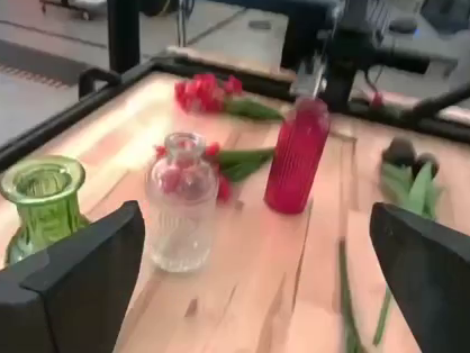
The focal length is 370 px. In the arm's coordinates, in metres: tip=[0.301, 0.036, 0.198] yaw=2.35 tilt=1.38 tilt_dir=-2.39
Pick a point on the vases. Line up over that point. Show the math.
Vases: pixel (297, 156)
Where the gripper would land: below the image
Error right in the image: about 0.082 m
Error up in the image: about 0.255 m
Image right, in the arm's axes = (cos(yaw), sin(yaw)) = (cos(2.35), sin(2.35)) = (-0.703, 0.711)
Image up, in the arm's axes = (-sin(yaw), cos(yaw)) = (-0.711, -0.703)
Move = error right * image right + error up * image up = 0.082 * (-0.703, 0.711) + 0.255 * (-0.711, -0.703) = (-0.239, -0.121) m
Target = tip + move = (0.301, 0.036) + (-0.239, -0.121) = (0.062, -0.085) m
Distance to move = sqrt((-0.239)^2 + (-0.121)^2) = 0.268 m
Already lined up (within 0.02 m)? 0.268 >= 0.02, so no
